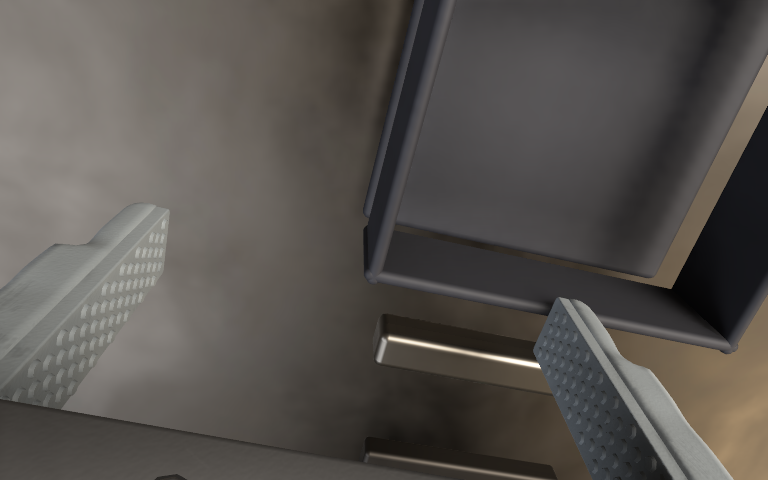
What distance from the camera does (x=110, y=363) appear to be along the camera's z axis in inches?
8.99

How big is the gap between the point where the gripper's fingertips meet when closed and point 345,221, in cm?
5.8

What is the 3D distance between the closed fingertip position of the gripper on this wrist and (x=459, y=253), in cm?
4.0

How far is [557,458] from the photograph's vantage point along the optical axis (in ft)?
0.858

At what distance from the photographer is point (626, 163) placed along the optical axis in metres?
0.192

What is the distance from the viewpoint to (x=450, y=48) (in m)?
0.173

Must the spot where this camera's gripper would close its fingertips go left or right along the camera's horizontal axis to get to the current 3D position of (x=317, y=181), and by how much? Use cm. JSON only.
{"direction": "left", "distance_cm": 1.9}

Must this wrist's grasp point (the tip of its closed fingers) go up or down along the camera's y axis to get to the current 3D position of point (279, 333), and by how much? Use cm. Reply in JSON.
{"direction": "down", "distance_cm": 2.7}

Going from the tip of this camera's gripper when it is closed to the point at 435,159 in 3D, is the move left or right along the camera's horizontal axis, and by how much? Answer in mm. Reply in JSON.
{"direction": "right", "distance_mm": 24}

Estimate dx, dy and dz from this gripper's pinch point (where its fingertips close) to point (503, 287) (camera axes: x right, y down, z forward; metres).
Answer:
(0.042, 0.002, 0.009)

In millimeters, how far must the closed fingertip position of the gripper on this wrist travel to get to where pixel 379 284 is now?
66

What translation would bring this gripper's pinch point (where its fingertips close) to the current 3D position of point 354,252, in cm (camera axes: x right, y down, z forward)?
(-0.6, -0.8, 5.9)

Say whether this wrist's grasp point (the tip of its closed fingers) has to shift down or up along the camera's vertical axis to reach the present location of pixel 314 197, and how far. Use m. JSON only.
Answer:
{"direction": "up", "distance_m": 0.029}

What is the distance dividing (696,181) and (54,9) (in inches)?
8.96

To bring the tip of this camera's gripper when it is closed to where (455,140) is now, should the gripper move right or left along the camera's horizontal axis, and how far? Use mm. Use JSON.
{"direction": "right", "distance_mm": 30}

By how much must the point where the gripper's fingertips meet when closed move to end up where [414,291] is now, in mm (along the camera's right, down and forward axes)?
(18, 9, 68)

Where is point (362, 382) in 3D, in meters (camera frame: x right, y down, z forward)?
(-0.010, 0.063, 0.238)

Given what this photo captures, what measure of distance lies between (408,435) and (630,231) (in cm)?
13.5

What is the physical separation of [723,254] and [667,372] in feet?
0.294

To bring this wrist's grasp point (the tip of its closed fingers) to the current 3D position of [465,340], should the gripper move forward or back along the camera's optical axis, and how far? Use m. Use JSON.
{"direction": "forward", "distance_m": 0.034}
